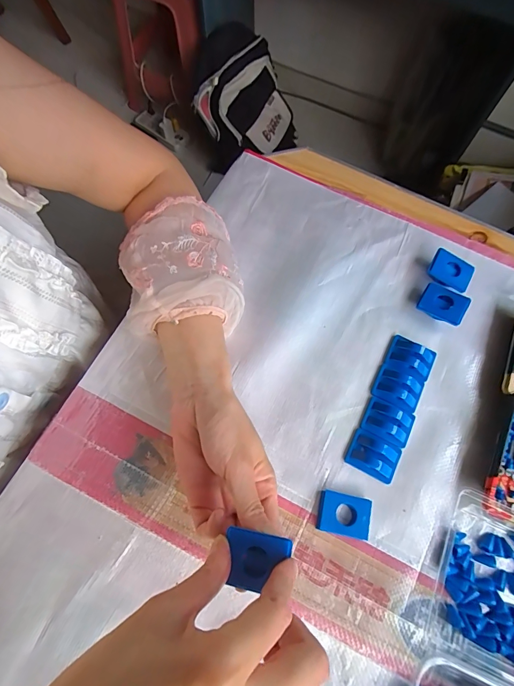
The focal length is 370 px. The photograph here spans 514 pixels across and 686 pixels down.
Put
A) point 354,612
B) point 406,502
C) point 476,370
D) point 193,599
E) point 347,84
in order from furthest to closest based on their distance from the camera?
point 347,84
point 476,370
point 406,502
point 354,612
point 193,599

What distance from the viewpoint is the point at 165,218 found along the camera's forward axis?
1.080 feet

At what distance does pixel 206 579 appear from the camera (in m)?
0.218

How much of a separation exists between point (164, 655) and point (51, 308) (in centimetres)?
26.4

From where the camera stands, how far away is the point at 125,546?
0.307 metres

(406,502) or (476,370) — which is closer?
(406,502)

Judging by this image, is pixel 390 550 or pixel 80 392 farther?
pixel 80 392

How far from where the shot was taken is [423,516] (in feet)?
1.066

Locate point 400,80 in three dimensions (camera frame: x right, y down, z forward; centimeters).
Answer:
(47.0, -86.2, 121.4)

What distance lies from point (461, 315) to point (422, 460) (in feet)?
0.486

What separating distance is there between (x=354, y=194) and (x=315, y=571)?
0.394 metres

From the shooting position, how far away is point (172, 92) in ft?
4.491

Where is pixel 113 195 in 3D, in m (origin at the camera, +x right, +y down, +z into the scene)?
(-0.137, -0.141, 0.353)

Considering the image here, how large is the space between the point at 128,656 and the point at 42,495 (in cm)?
19.0

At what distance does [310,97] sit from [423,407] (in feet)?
5.313

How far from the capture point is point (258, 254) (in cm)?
40.6

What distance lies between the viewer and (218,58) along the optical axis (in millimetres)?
1191

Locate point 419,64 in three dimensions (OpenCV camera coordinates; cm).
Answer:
(47.8, -81.9, 108.8)

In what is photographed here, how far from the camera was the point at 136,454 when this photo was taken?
12.96 inches

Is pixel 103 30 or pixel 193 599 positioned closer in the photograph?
pixel 193 599

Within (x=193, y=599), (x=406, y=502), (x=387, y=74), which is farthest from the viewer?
(x=387, y=74)

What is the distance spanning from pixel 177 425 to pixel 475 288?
13.35 inches

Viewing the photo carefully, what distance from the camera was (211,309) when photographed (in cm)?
32.5
